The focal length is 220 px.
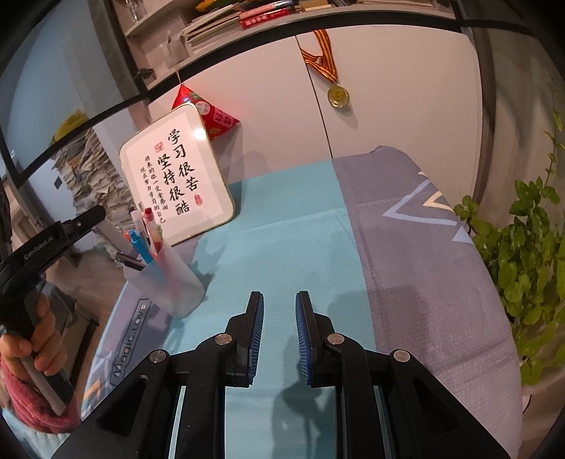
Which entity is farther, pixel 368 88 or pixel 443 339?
pixel 368 88

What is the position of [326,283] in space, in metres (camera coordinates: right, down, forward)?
(0.049, 0.046, 0.230)

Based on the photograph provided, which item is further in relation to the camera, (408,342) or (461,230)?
(461,230)

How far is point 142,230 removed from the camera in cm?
18.9

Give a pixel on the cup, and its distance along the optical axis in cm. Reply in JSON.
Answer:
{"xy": [169, 286], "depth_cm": 22.5}

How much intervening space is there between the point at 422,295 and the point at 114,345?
0.430m

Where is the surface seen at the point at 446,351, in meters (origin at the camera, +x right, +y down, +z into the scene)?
(0.144, 0.096, 0.130)

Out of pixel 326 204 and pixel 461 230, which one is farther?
pixel 326 204

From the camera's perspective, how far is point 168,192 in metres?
0.355

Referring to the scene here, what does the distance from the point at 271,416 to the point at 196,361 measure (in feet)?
0.452

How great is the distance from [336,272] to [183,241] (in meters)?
0.292

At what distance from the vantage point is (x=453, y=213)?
22.8 centimetres

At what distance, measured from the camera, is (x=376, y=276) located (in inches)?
8.41

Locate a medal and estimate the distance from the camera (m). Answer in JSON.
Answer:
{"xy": [338, 95], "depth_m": 0.448}

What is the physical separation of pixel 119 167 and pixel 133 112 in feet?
0.799

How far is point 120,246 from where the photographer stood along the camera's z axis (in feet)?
0.628

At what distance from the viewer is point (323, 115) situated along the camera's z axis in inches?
20.11

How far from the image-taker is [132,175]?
341mm

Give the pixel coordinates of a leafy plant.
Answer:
[522, 255]

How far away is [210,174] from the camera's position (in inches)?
13.76
